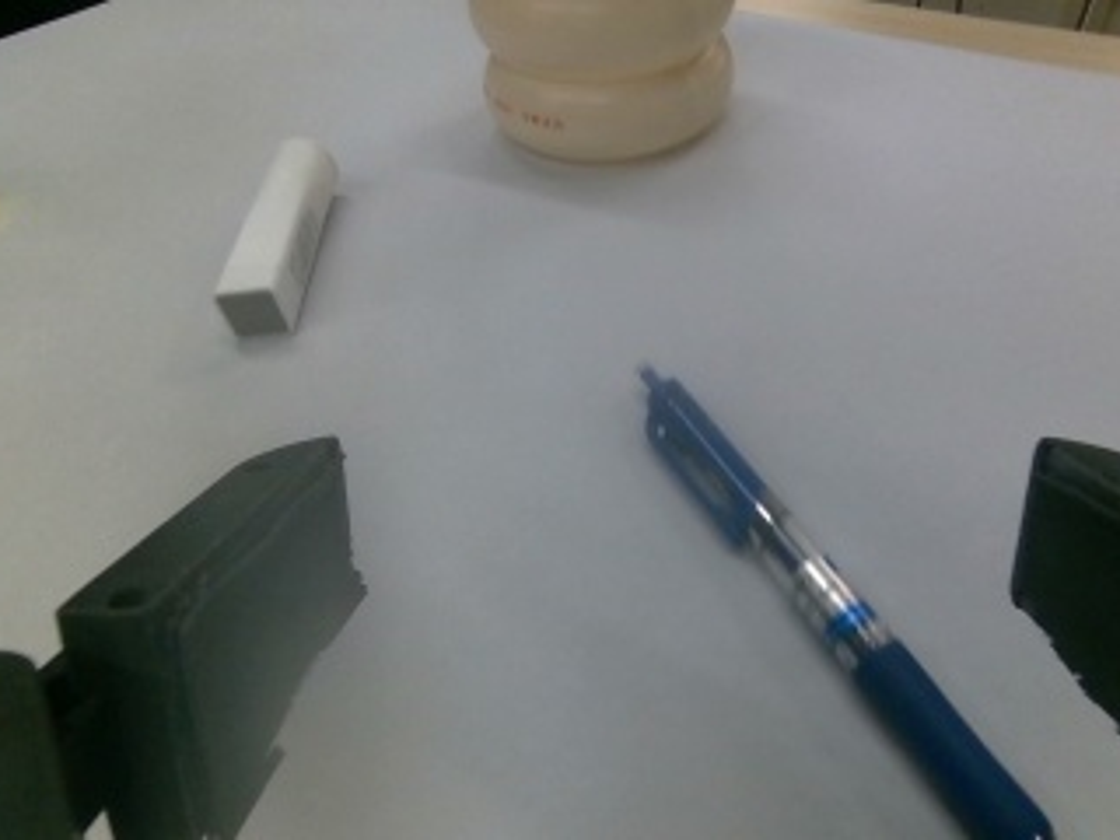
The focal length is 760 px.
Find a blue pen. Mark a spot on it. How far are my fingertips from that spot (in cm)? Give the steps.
Where the fingertips would meet: at (671, 463), depth: about 11.2 cm
Blue pen: at (782, 540), depth: about 16.7 cm
Forward = object depth - fingertip depth = 16.7 - 11.2 = 5.5 cm
Right of the fingertips: about 2.9 cm
Down from the fingertips: about 2.0 cm
Total distance = sqrt(forward^2 + right^2 + down^2) = sqrt(5.5^2 + 2.9^2 + 2.0^2) = 6.5 cm
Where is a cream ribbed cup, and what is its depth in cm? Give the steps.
Position in the image: (607, 82)
Opposite edges: (484, 80), (729, 80)
Span in pixels = 729 - 484 = 245 px
Real span: about 9.5 cm
Depth = focal length * real span / span in pixels = 760 * 9.5 / 245 = 29.5 cm
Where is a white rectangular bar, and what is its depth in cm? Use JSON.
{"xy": [278, 239], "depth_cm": 24.4}
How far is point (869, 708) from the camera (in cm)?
14.8
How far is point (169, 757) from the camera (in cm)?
6.1
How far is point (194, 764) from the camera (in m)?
0.063
